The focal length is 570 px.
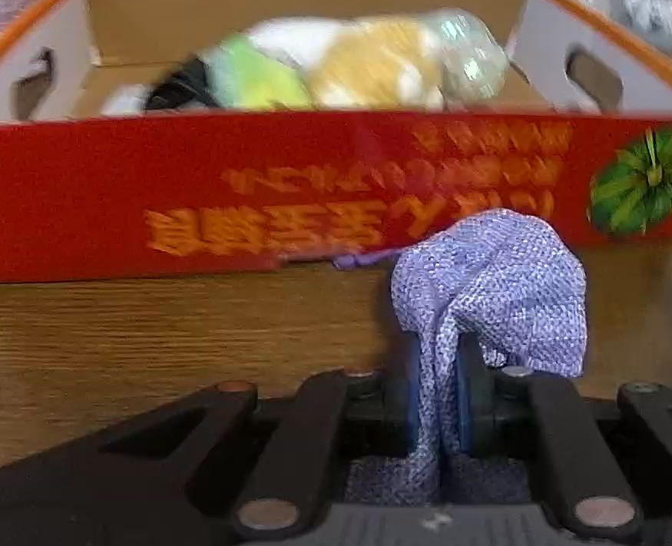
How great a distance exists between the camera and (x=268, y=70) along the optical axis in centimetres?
21.2

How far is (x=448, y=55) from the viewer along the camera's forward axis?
0.995 ft

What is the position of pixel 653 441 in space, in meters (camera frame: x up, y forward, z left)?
(-0.026, 0.072, -0.045)

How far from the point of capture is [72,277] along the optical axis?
209mm

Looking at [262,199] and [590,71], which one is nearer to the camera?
[262,199]

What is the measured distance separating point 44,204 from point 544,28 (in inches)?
12.95

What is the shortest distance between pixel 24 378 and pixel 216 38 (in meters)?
0.274

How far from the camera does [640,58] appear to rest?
255 mm

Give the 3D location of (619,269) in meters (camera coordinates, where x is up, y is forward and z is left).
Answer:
(0.000, 0.227, -0.121)

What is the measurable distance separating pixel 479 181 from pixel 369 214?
4.2cm

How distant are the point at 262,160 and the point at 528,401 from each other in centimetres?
12.0

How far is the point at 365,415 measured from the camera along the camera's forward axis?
0.096 m

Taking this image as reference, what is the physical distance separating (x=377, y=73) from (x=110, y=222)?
12.9 centimetres

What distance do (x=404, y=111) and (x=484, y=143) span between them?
0.108 feet

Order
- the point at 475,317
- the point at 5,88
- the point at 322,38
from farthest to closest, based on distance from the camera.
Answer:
the point at 322,38, the point at 5,88, the point at 475,317

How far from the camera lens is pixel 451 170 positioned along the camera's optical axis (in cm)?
19.6

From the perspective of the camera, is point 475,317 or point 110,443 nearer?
point 110,443

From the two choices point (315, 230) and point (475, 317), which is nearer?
point (475, 317)

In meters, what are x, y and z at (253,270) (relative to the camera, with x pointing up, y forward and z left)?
(0.001, 0.219, 0.032)

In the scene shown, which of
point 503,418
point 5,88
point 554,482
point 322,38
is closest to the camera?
point 554,482

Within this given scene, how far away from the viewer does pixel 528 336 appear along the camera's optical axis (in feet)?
0.459

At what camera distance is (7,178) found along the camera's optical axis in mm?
173

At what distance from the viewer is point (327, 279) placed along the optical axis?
0.218m
